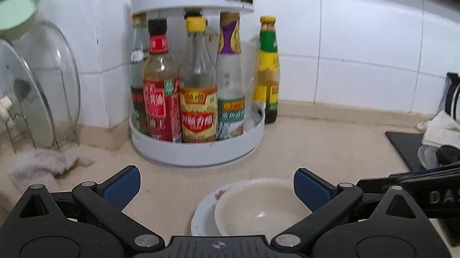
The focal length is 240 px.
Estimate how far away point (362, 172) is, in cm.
39.7
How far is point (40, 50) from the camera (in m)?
0.40
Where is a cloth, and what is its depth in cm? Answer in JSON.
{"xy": [35, 166], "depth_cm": 33.6}
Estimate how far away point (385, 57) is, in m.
0.54
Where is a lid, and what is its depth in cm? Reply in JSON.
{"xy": [193, 23], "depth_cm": 34.7}
